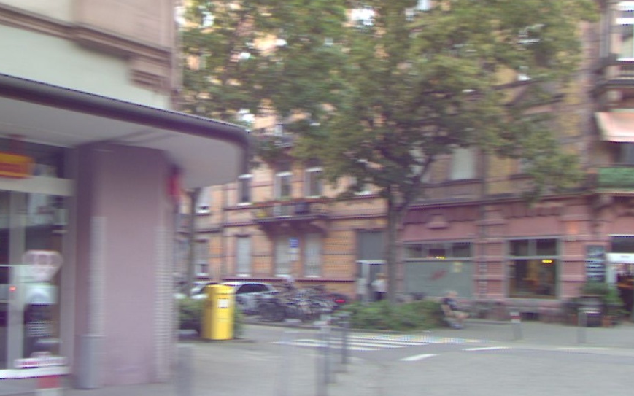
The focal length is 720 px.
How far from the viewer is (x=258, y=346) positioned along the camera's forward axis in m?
14.2

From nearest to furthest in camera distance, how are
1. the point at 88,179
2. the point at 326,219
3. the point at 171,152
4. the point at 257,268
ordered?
1. the point at 88,179
2. the point at 171,152
3. the point at 326,219
4. the point at 257,268

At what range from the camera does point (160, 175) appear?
9.83 metres

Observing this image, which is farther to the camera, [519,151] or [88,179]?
[519,151]

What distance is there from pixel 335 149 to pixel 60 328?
1819cm

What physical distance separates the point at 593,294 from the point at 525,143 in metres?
6.32

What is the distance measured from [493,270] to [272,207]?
39.2 ft

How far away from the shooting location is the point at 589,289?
86.4ft

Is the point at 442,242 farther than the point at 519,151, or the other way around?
the point at 442,242

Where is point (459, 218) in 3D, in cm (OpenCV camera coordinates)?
(554, 86, 3076)

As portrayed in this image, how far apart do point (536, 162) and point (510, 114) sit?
82.2 inches

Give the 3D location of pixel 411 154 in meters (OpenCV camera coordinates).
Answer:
(3.09, -1.40, 26.14)

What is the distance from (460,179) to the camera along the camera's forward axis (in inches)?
1214

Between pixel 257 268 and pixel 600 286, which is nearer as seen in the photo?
pixel 600 286

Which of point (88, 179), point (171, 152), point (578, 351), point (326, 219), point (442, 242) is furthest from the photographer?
point (326, 219)

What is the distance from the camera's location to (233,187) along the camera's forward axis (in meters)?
38.7

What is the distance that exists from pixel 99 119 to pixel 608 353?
11283 millimetres

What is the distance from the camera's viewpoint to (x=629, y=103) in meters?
28.6

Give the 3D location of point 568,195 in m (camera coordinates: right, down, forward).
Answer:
(8.76, -0.01, 28.15)

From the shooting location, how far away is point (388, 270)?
26456mm

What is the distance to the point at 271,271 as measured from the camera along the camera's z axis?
36.4 m

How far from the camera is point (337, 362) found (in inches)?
476

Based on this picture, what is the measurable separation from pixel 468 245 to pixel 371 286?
162 inches
